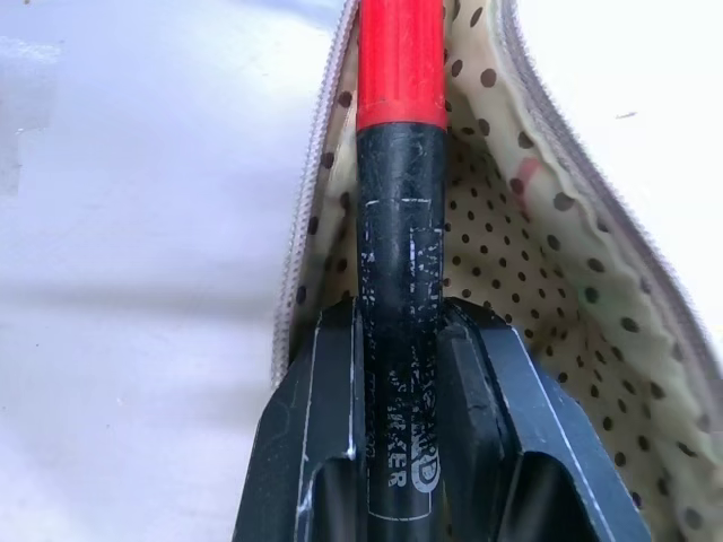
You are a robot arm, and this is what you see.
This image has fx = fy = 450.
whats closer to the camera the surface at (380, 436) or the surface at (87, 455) surface at (380, 436)
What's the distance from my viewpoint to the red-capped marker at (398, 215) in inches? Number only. 3.3
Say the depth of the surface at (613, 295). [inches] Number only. 3.2
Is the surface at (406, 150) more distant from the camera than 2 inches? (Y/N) Y
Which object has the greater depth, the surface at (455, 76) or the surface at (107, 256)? surface at (107, 256)
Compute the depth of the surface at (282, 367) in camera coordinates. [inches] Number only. 3.4
